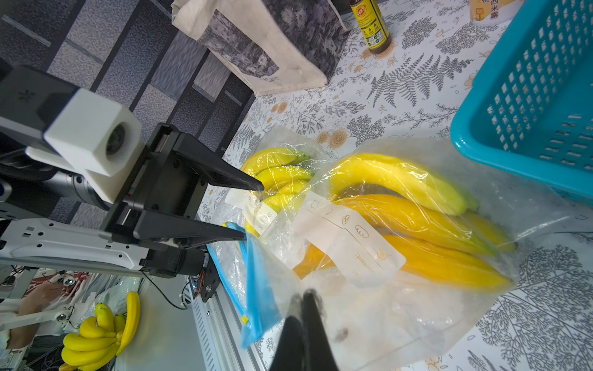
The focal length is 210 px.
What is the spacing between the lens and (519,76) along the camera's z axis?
18.8 centimetres

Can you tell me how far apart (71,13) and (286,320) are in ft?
2.673

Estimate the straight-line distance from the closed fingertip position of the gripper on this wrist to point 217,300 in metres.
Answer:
0.462

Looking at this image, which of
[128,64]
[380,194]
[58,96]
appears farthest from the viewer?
[128,64]

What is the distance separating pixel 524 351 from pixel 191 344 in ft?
1.855

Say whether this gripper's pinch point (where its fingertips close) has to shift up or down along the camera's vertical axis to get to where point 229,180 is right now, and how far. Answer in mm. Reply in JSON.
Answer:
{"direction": "up", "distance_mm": 57}

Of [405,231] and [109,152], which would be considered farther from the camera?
[405,231]

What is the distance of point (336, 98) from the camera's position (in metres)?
0.465

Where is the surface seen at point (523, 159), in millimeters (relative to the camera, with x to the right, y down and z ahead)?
(158, -18, 146)

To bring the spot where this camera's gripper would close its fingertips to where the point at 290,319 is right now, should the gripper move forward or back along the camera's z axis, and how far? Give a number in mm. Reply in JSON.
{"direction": "back", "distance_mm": 18}

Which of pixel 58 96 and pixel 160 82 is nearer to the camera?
pixel 58 96

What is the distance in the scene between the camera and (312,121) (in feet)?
1.609

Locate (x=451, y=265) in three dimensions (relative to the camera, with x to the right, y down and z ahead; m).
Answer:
(0.132, 0.063, 0.179)

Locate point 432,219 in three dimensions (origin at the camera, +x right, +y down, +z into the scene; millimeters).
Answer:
(127, 29, 197)

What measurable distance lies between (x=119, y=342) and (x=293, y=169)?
0.788 m

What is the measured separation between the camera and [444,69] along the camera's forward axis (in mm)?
324

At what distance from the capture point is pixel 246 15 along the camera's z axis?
0.430 meters

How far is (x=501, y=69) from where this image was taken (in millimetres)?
179

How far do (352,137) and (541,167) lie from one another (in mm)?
272

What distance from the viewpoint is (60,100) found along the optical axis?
0.098 m

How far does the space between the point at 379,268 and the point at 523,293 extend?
0.441 ft

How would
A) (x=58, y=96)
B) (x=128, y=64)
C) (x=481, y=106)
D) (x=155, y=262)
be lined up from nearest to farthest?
(x=58, y=96), (x=481, y=106), (x=155, y=262), (x=128, y=64)

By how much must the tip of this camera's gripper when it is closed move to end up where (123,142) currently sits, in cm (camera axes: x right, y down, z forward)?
(-10.4, -7.5, 2.6)

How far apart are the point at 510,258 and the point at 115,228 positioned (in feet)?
1.142

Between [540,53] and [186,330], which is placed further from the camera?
[186,330]

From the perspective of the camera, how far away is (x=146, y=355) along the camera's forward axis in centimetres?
57.7

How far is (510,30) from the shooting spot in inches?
7.19
